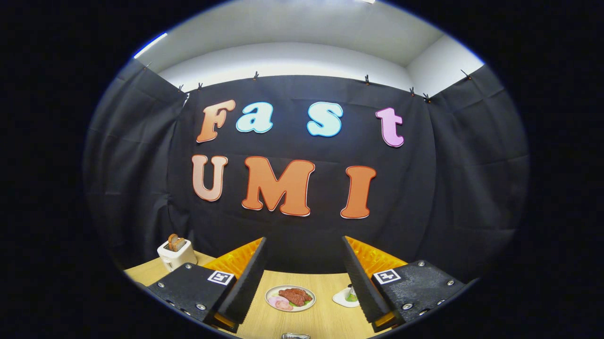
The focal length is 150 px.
<question>Find the depth of the wooden table at 325,287. [cm] Reply in plain English.</question>
<answer>Approximately 52.3 cm.</answer>
<question>At what distance from the camera does the spot at pixel 326,135 appear in cm? Reply in plain English.</question>
<answer>Around 75.0 cm.</answer>
<question>Could you estimate how far the spot at pixel 201,99 is from the camera in cm? Reply in plain English.</question>
<answer>81.6 cm from the camera.</answer>
<question>Are the camera and the spot at pixel 317,131 separated by more than 31 cm? Answer yes or no.</question>
<answer>Yes</answer>
<question>From where this photo was taken, how far away is the spot at pixel 270,235 in cm? Reply in plain English.</question>
<answer>Close to 76.1 cm.</answer>
<question>does the camera sit more than 40 cm from the spot at pixel 280,95
Answer yes or no.</question>
<answer>Yes</answer>
